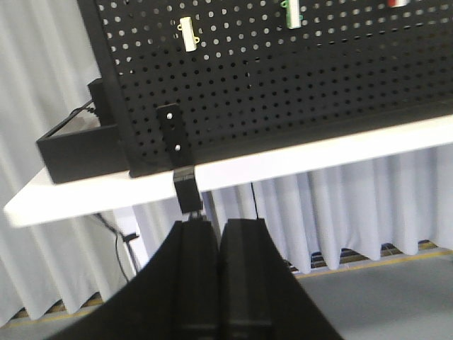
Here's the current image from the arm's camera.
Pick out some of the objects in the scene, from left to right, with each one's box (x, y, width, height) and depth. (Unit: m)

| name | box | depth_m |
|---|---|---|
| white curtain | [0, 0, 453, 325] | 1.179 |
| black box | [37, 104, 91, 79] | 0.520 |
| black pegboard | [79, 0, 374, 176] | 0.459 |

